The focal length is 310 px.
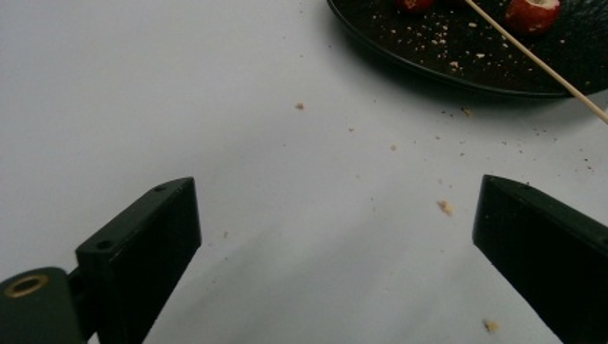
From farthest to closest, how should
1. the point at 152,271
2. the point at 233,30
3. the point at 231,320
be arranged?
the point at 233,30 → the point at 231,320 → the point at 152,271

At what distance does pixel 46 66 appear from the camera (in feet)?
0.609

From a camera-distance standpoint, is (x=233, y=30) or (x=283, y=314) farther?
(x=233, y=30)

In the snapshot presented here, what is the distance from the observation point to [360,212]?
0.139m

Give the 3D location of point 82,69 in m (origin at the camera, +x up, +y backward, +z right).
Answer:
(0.062, -0.186, -0.134)

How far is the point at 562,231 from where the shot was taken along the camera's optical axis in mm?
64

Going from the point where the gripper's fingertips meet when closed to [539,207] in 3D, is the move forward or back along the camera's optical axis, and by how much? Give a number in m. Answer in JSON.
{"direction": "back", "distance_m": 0.043}

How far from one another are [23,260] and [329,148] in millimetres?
136

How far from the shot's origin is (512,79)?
0.177 m

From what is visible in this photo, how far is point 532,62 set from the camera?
195 mm

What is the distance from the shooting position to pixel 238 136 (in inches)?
6.33

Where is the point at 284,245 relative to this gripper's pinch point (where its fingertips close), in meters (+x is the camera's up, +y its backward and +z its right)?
(-0.023, -0.015, -0.018)

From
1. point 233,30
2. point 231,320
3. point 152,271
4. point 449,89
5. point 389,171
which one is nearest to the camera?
point 152,271

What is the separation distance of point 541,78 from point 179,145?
0.206 meters

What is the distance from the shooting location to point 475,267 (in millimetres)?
127

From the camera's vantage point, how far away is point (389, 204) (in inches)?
5.60

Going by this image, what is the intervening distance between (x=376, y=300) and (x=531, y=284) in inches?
2.23

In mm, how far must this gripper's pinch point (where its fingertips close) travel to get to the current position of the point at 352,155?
49

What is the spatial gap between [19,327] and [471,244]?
0.143 m

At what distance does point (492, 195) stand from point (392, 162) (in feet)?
0.242

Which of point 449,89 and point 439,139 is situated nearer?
point 439,139

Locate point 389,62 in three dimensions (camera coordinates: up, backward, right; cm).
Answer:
(7.3, -20.5, 5.6)

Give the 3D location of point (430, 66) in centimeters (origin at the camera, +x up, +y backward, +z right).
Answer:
(5.9, -17.3, 7.1)

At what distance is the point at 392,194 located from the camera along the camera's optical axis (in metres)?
0.145

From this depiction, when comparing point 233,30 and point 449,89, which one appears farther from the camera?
point 233,30

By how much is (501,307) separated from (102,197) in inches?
6.72

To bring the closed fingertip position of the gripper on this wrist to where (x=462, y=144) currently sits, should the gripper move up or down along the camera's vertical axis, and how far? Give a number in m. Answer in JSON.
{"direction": "up", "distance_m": 0.023}
